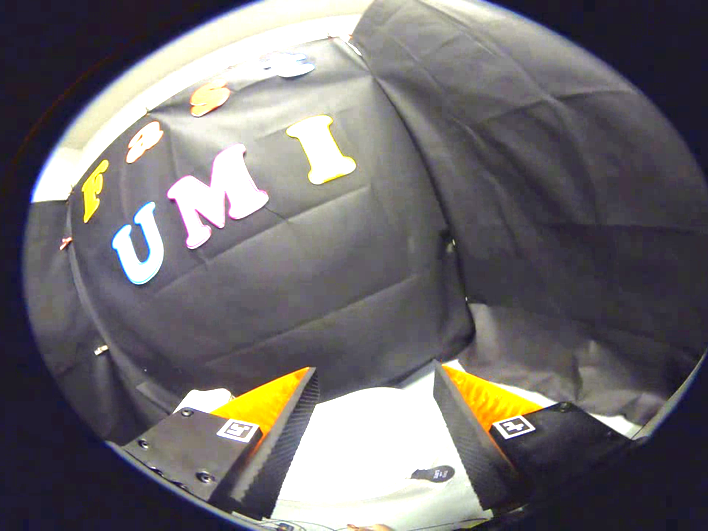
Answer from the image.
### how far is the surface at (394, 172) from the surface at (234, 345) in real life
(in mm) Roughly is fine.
Approx. 1007 mm.

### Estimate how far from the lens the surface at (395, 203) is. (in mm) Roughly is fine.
Approx. 804 mm.

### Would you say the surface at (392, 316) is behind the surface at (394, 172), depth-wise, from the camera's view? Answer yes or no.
Yes.

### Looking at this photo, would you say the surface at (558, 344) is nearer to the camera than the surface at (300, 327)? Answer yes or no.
Yes.

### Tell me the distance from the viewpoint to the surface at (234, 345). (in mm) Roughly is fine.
Approx. 856 mm.

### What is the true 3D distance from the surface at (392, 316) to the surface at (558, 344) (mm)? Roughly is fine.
Approx. 645 mm.

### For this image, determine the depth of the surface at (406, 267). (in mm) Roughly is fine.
Approx. 869 mm.

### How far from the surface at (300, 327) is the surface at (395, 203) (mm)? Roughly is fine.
Approx. 636 mm.

